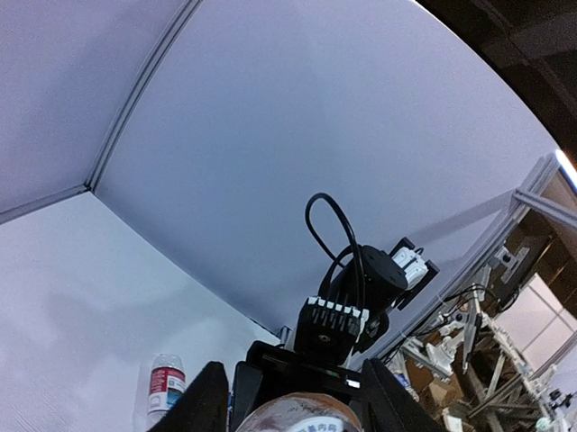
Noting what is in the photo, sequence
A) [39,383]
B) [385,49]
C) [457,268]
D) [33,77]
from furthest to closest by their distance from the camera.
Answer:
1. [457,268]
2. [385,49]
3. [33,77]
4. [39,383]

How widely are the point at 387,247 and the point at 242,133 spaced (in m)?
0.48

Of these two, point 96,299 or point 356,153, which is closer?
point 96,299

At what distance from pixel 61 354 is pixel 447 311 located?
99.7cm

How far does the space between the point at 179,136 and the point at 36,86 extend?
40.5 cm

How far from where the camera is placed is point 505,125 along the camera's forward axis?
0.65 metres

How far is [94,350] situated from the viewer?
457 millimetres

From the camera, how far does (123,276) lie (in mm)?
657

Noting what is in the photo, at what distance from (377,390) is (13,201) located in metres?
0.81

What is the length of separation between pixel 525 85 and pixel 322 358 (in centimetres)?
330.9

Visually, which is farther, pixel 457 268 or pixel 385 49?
pixel 457 268

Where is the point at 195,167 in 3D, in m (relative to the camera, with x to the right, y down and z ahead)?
(-0.231, -0.115, 0.795)

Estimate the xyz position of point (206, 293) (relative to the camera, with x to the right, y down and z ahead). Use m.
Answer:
(-0.206, 0.229, 0.812)

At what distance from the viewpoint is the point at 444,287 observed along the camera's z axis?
0.78 metres

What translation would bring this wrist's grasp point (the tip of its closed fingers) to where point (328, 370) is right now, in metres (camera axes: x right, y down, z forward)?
(0.033, 0.061, 0.102)

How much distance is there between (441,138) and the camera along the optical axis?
26.93 inches

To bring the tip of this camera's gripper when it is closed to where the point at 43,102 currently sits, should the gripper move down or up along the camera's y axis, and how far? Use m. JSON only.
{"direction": "up", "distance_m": 0.278}

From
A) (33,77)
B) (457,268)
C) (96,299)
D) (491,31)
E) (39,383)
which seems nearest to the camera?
(39,383)

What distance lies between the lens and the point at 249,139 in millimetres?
756

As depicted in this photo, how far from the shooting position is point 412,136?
695 mm

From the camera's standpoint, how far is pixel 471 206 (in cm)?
71.7

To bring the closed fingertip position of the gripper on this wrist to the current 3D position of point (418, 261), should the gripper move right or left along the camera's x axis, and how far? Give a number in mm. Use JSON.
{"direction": "right", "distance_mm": 234}

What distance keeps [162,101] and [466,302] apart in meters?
1.10

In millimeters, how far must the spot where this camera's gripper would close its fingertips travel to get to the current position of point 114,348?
554

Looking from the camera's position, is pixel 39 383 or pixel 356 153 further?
pixel 356 153

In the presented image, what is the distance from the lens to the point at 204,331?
689 millimetres

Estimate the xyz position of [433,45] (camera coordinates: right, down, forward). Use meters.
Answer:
(0.376, -0.411, 0.626)
